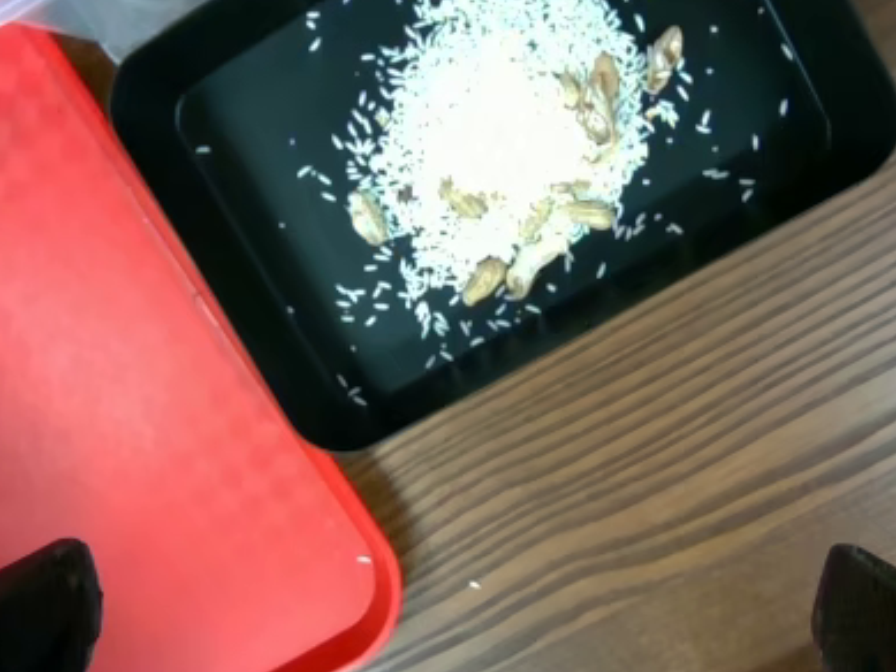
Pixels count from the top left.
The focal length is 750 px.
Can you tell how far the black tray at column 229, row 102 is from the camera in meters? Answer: Approximately 0.334 metres.
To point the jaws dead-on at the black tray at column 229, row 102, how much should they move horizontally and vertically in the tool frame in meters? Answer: Correction is 0.103 metres left and 0.015 metres up.
